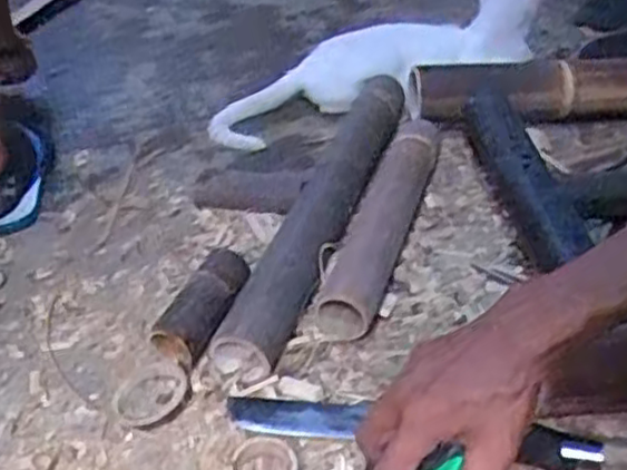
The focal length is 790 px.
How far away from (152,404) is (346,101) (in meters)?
0.529

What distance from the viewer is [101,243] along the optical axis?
926 millimetres

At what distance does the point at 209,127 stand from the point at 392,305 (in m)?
0.418

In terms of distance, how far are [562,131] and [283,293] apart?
0.478 metres

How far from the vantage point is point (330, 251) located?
880 millimetres

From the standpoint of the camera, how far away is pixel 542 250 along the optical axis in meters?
0.892

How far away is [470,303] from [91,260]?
430 mm

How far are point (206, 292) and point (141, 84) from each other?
0.504m

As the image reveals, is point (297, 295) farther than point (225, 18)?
No

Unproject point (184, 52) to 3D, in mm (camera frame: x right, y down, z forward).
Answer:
(-198, -279, 1205)

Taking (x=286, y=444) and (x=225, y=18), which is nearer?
(x=286, y=444)

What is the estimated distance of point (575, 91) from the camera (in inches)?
40.74

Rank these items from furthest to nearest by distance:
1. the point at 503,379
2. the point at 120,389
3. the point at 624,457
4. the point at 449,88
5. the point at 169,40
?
1. the point at 169,40
2. the point at 449,88
3. the point at 120,389
4. the point at 624,457
5. the point at 503,379

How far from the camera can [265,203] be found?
37.86 inches

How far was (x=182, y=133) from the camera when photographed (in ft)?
3.595

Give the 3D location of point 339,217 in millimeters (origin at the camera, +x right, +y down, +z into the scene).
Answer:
(30, -20, 926)

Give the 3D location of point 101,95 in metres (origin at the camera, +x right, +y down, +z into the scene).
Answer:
(-0.315, -0.208, 1.169)

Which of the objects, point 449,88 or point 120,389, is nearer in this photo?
point 120,389

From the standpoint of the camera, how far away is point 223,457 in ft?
2.265

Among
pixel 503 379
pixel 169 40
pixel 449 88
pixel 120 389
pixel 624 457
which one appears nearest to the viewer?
pixel 503 379

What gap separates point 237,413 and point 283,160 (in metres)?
0.407

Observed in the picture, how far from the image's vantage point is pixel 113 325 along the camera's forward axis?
82.1 cm

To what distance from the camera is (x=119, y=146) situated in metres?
1.076
